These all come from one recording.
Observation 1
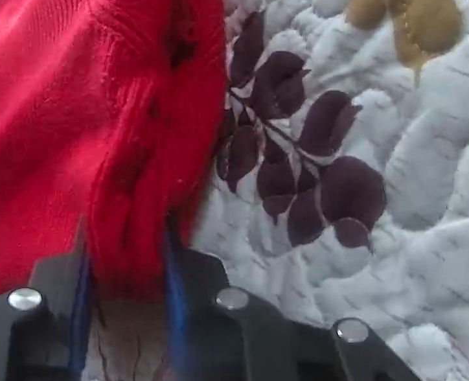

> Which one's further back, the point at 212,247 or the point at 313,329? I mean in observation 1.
The point at 212,247.
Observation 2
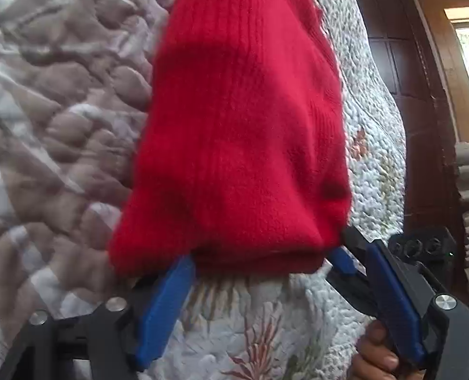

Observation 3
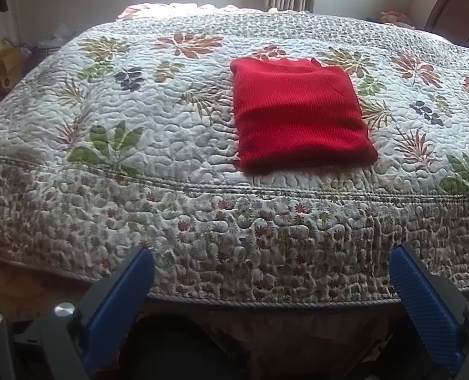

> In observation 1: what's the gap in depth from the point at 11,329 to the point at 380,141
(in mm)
34 millimetres.
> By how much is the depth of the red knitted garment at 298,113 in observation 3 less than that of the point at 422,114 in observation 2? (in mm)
666 millimetres.
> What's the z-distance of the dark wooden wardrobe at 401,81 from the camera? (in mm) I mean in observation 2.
1157 millimetres.
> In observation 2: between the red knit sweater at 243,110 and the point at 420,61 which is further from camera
The point at 420,61.
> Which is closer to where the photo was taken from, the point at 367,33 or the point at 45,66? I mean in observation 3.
The point at 45,66.
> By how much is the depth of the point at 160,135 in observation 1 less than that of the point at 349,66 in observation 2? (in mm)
323 millimetres.
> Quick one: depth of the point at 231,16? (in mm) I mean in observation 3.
756 millimetres.
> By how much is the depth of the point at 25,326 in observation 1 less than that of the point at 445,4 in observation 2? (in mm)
1054 millimetres.
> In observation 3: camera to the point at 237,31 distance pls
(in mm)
705 millimetres.
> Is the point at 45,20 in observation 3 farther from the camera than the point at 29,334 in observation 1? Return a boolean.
True
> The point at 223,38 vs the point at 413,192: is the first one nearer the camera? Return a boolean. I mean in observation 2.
True
